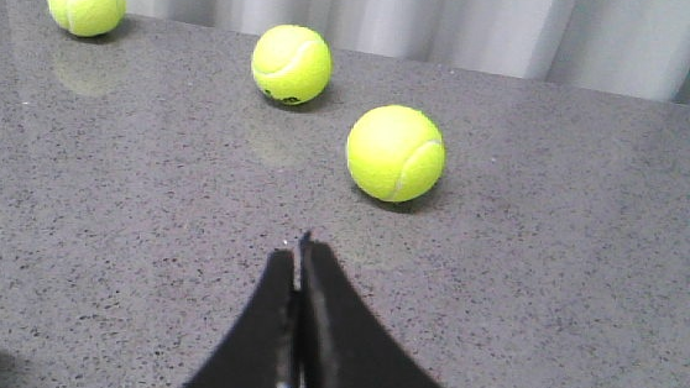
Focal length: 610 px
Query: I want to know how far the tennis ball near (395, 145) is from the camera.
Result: About 39.7 centimetres
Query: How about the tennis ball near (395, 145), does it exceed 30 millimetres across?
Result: Yes
